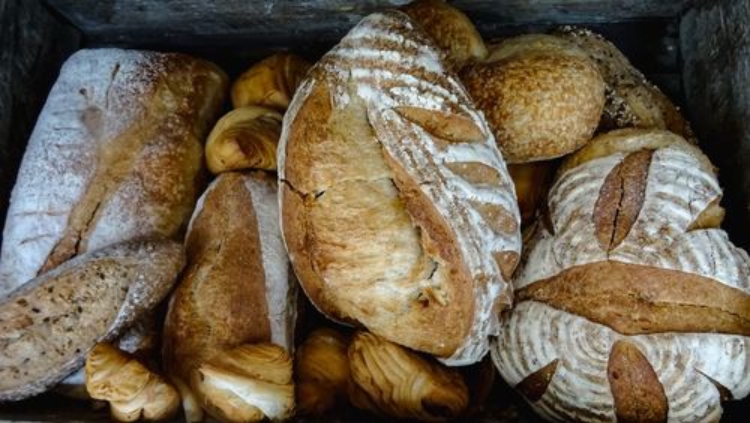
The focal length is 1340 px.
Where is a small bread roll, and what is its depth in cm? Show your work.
Location: (537, 96)
Edge pixels: (470, 65), (596, 128)
Span in pixels = √((596 - 470)² + (128 - 65)²) = 141 px
Actual span ≈ 11.5 cm
Depth = focal length · actual span / span in pixels = 1340 · 11.5 / 141 = 109.3 cm
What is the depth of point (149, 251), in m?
1.090
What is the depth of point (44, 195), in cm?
114.0
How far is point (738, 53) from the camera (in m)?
1.171
